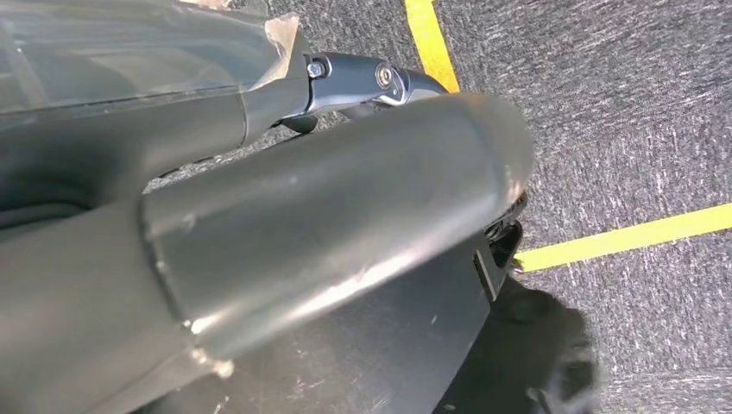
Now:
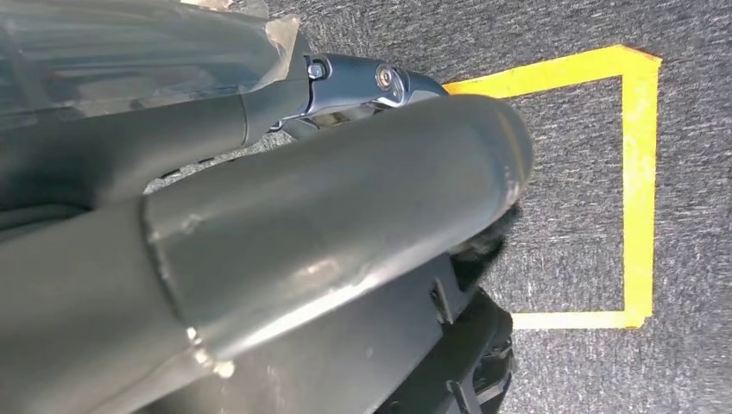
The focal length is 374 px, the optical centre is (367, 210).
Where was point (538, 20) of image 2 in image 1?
out of view
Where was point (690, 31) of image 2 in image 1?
out of view
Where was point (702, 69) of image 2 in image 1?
out of view
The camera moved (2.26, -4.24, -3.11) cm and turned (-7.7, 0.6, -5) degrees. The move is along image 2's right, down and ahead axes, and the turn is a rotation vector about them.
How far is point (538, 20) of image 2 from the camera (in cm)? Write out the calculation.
Match in image 1: out of view, so can't triangulate
Estimated depth ≈ 9.7 cm
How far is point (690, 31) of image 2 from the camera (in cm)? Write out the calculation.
Match in image 1: out of view, so can't triangulate
Estimated depth ≈ 8.9 cm
